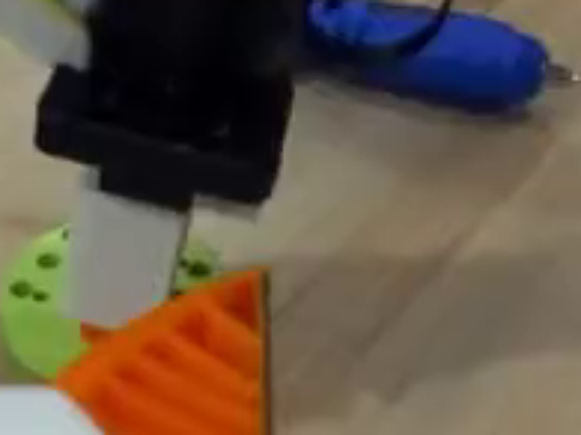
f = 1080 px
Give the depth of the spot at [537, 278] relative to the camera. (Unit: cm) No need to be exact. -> 47 centimeters
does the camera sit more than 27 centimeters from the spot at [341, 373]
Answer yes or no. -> yes
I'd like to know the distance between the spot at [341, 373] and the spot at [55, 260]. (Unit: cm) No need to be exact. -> 12 centimeters
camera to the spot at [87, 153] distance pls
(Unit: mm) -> 285 millimeters
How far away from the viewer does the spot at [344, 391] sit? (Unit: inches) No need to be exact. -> 16 inches
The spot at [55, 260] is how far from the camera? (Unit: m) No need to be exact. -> 0.44 meters
